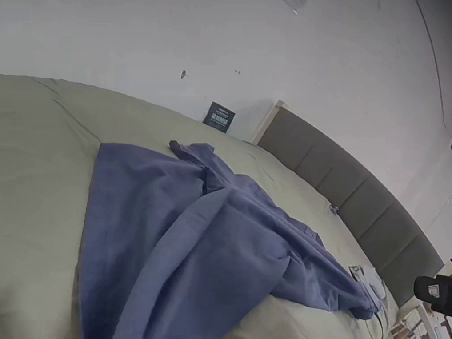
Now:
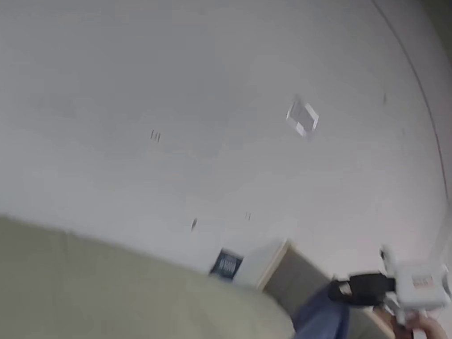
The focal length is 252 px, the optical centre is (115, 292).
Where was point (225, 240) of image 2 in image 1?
[215, 95]
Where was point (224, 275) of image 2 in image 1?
[217, 127]
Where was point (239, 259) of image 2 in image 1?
[231, 114]
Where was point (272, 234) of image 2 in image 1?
[263, 94]
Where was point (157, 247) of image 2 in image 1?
[148, 96]
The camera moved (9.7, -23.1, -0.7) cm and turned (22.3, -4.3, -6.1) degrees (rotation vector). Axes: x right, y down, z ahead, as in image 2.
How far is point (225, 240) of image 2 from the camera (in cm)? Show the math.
In image 1: (215, 95)
Lens distortion: too large to triangulate
Estimated depth ≈ 111.6 cm
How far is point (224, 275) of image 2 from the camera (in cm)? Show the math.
In image 1: (217, 127)
Lens distortion: too large to triangulate
Estimated depth ≈ 122.0 cm
